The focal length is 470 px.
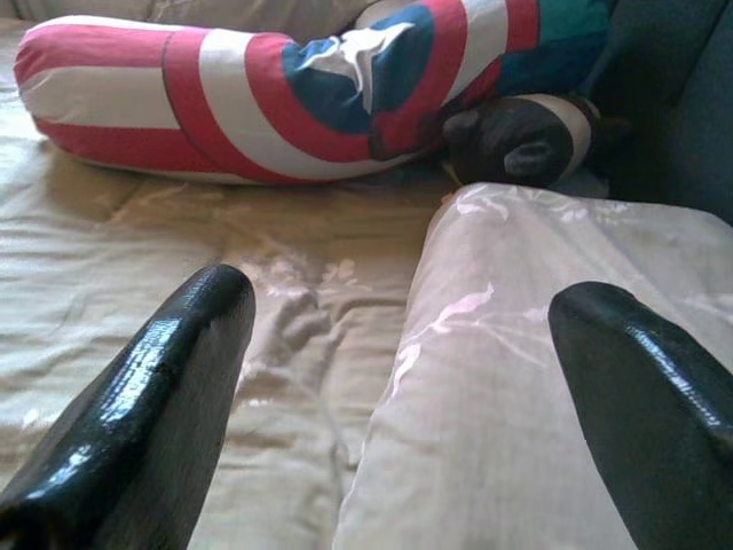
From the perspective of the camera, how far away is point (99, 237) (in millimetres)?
501

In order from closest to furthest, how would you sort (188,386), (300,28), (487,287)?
(188,386) → (487,287) → (300,28)

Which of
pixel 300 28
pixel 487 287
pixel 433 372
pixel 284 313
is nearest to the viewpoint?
pixel 433 372

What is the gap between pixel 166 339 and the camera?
0.220 ft

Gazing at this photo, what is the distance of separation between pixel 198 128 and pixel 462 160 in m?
0.303

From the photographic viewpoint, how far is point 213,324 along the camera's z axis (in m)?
0.075

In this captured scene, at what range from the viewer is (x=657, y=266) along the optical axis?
1.270 feet

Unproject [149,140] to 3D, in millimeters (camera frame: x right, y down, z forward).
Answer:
(-252, -157, 524)

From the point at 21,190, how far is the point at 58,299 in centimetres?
21.8

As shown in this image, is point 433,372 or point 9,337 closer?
point 433,372

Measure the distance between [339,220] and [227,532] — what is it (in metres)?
0.360

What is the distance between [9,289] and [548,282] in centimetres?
48.6

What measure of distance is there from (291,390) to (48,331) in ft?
0.721

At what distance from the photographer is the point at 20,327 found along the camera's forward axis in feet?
1.307

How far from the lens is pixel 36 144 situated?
24.85 inches

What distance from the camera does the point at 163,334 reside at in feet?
0.225

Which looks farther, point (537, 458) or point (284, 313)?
point (284, 313)

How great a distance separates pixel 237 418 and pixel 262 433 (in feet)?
0.076

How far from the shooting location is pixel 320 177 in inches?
22.46

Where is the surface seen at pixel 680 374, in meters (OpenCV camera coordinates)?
(0.044, 0.014, 0.065)

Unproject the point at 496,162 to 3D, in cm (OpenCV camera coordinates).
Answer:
(14.0, -12.8, 50.9)

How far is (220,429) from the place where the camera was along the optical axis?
0.085 meters

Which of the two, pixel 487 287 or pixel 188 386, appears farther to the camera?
pixel 487 287
